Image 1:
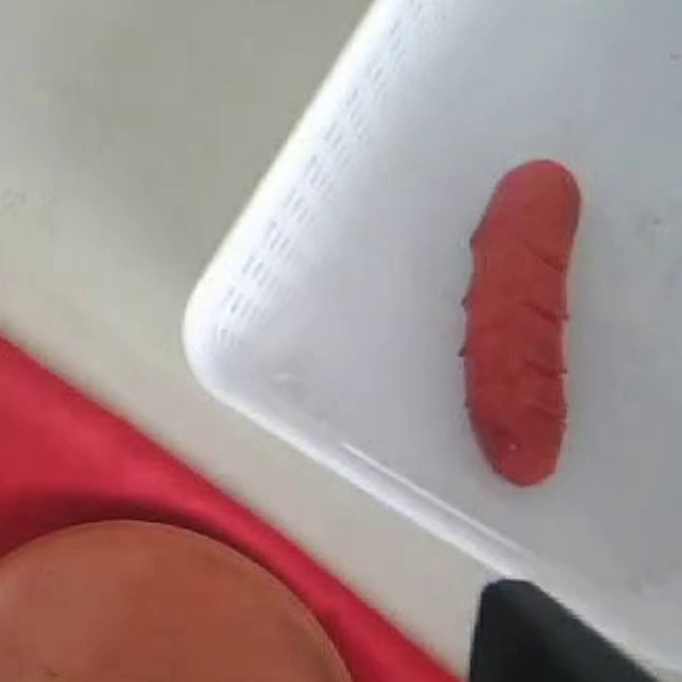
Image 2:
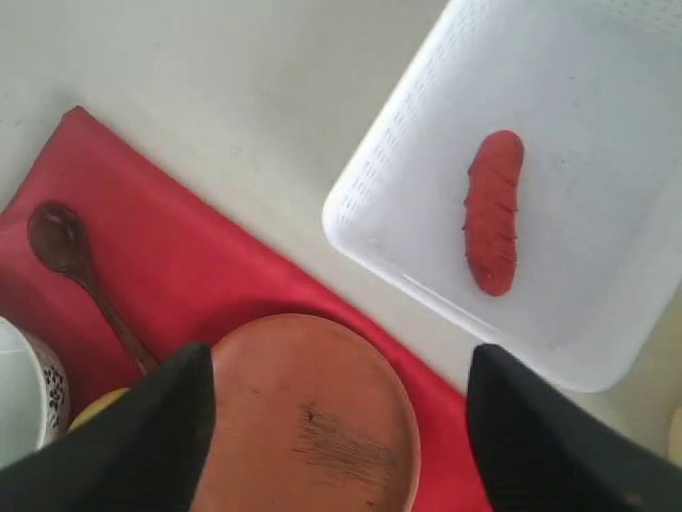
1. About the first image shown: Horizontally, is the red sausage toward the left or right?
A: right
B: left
A
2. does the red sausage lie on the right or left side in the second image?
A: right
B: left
A
